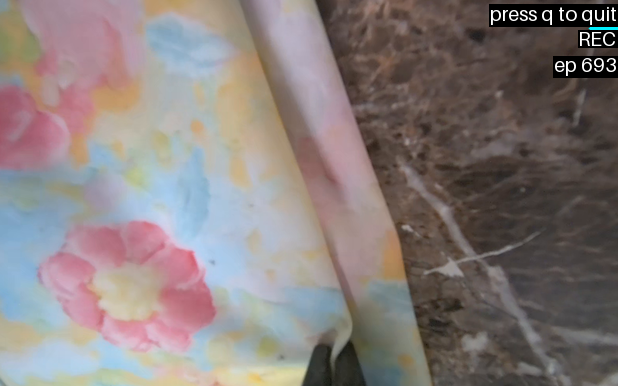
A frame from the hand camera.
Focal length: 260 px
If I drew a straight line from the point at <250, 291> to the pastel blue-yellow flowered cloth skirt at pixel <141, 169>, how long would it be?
About 4.8 centimeters.

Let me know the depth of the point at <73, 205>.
About 9.4 centimeters.

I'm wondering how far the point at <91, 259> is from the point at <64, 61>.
About 5.8 centimeters.

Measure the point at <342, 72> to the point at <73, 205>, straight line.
About 9.5 centimeters.

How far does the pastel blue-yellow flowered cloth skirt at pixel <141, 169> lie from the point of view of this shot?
About 8.5 centimeters.

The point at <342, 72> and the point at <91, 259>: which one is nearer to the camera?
The point at <342, 72>.

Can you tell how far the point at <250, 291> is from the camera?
About 8.6 centimeters.

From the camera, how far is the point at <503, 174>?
About 6.8 centimeters.

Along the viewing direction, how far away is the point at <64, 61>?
About 8.4 centimeters.

